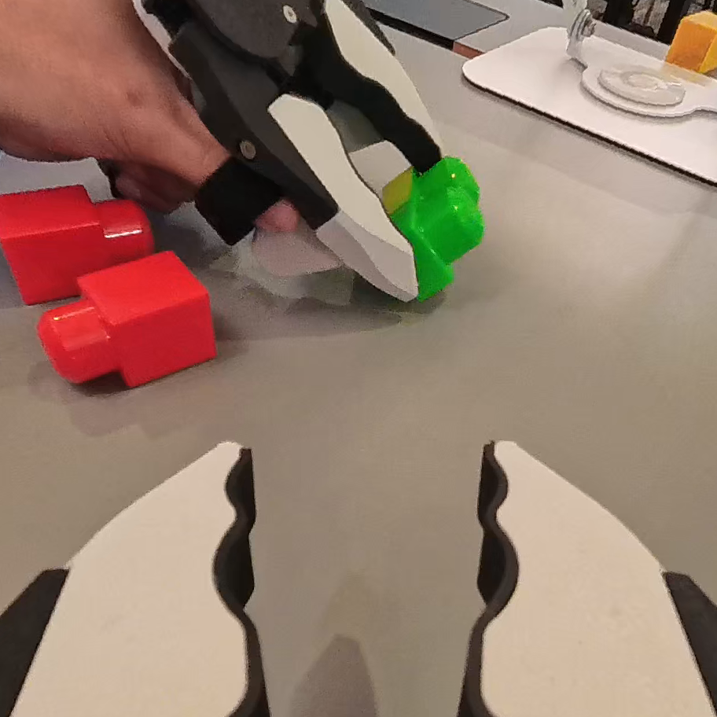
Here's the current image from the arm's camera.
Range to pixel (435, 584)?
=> About 194mm
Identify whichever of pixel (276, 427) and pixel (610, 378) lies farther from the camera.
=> Pixel (610, 378)
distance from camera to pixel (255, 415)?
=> About 244mm
